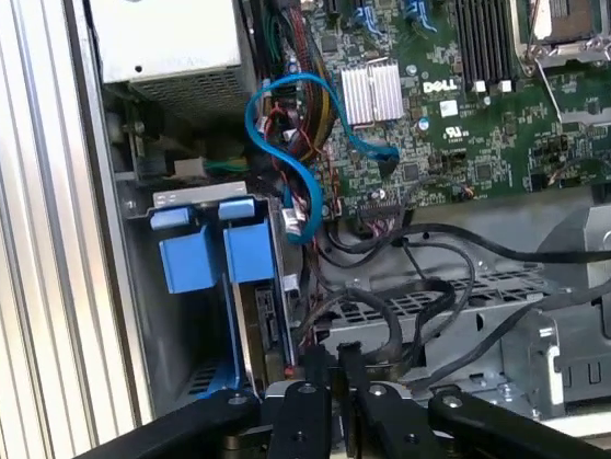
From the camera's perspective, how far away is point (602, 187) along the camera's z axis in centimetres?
36.1

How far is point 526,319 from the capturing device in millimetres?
239

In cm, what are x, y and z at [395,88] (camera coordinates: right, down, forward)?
(6.9, -10.8, 33.2)

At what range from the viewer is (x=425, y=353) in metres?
0.273

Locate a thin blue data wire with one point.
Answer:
(290,161)

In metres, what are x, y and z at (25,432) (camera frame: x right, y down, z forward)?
(-0.236, 0.171, 0.356)

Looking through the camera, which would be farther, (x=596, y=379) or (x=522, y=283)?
(x=522, y=283)

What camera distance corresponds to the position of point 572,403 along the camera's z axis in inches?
11.00

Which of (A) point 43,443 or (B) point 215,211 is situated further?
(A) point 43,443

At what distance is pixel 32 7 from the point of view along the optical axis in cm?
34.1

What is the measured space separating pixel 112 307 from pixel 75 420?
4.00 inches

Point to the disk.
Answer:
(269, 328)

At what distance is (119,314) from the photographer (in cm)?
19.4

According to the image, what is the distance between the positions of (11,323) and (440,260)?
1.182 ft

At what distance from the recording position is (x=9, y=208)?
346 millimetres

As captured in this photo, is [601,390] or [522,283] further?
[522,283]

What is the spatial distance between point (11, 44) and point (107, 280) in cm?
20.6

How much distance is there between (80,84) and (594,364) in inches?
13.04

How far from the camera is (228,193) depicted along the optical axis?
20.3 centimetres
